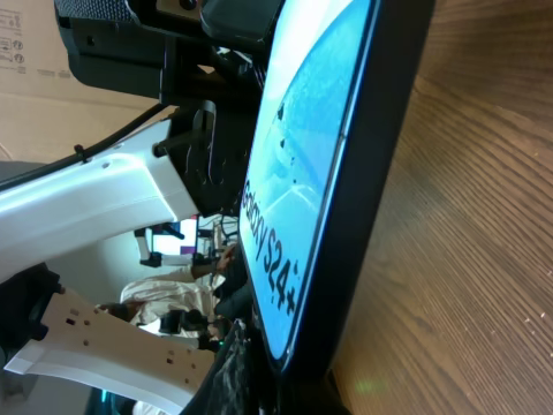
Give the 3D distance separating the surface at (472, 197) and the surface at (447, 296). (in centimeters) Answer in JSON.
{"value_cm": 7.6}
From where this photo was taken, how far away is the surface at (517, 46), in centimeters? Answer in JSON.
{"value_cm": 22.8}
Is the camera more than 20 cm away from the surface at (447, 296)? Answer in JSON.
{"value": true}
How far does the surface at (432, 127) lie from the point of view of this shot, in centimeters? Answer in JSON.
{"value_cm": 30.6}
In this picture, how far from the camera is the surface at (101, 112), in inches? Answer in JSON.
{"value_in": 33.6}
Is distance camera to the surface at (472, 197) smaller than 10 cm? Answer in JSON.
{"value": false}
